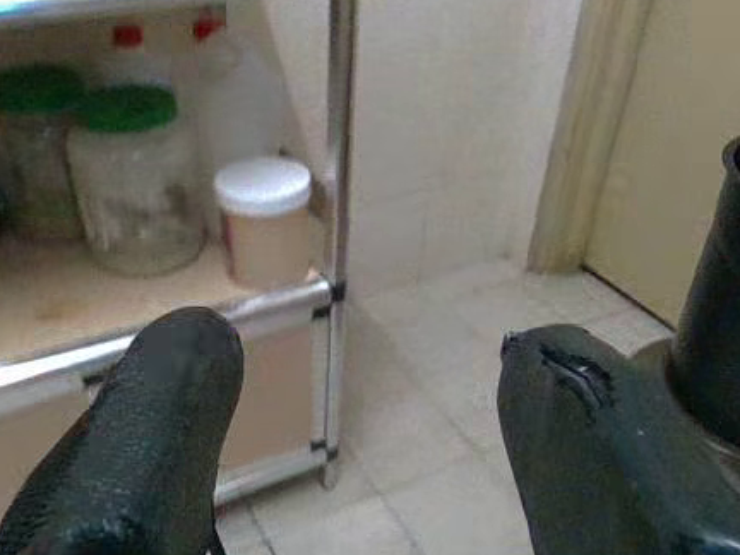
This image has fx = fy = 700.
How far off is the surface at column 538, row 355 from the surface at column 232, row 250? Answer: Around 0.729 m.
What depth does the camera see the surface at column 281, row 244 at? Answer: Around 0.779 m.
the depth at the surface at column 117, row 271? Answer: Around 0.801 m.
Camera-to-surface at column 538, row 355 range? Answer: Around 0.086 m.
